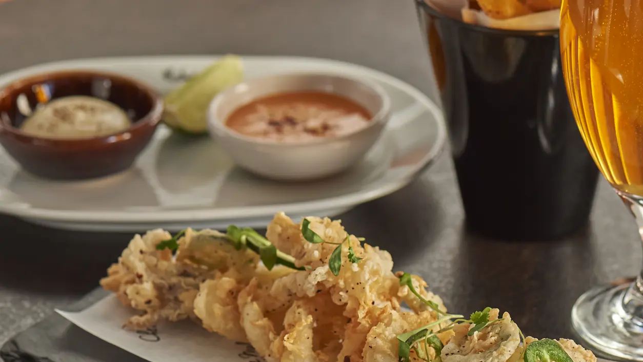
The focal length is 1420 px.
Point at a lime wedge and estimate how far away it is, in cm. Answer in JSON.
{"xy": [200, 95], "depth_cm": 69.1}
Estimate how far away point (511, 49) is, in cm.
52.3
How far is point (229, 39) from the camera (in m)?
0.861
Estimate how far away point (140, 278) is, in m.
0.493
